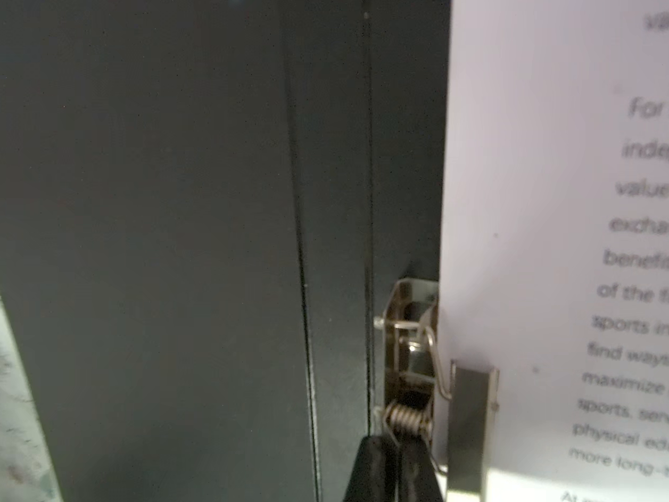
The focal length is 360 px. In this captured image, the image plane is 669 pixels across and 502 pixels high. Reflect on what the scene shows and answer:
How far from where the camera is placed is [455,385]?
97mm

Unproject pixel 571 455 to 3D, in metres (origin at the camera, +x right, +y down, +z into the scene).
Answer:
(0.067, 0.054, 0.090)

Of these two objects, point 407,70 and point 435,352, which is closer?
point 407,70

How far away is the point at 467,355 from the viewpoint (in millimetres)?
96

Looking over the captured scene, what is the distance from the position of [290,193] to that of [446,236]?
4.8cm

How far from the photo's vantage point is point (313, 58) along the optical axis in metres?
0.094

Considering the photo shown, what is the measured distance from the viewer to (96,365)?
0.651ft

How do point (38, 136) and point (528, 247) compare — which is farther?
point (38, 136)

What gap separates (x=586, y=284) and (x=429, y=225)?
1.54 inches

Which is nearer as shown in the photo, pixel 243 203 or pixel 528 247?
pixel 528 247

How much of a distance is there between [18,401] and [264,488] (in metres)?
0.222

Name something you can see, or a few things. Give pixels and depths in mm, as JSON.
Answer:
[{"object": "metal spine clip", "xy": [413, 364], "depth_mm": 106}]

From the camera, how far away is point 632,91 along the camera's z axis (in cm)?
5.9

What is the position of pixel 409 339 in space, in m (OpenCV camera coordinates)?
(0.023, 0.025, 0.104)

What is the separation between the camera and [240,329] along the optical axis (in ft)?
0.444

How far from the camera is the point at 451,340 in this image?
97mm

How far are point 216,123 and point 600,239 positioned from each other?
0.110 meters

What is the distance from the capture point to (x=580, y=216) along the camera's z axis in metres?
0.070
